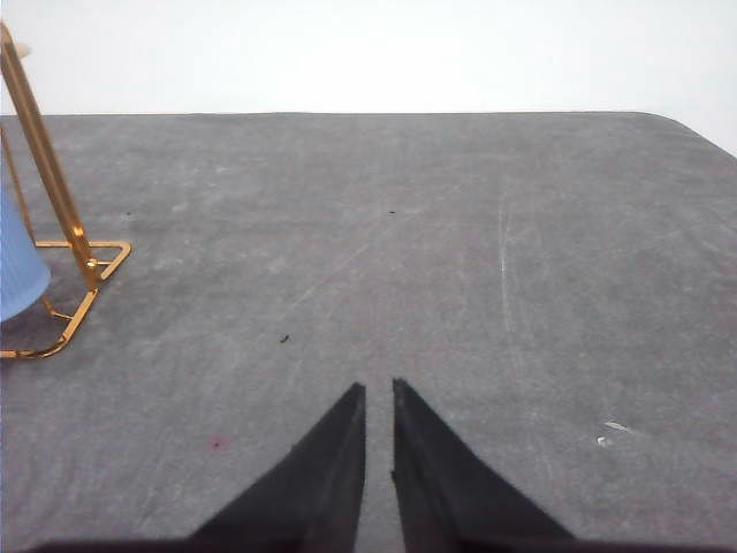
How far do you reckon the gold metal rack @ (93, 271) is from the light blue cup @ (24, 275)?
2.8 inches
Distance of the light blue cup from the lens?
10.6 inches
